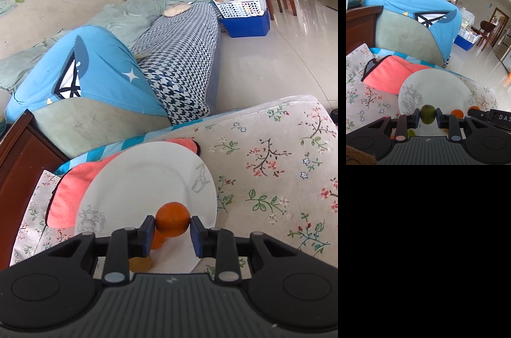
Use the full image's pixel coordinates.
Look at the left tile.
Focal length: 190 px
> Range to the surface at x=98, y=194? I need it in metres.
It's roughly 0.275 metres from the lens.
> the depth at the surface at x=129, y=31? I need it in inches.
About 35.5 inches from the camera.
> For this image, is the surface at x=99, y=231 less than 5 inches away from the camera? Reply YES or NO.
NO
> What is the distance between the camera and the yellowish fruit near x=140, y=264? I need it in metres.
Around 0.175 metres.
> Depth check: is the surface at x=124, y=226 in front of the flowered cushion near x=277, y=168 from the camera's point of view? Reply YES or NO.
NO
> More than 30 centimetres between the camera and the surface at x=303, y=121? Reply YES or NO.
NO
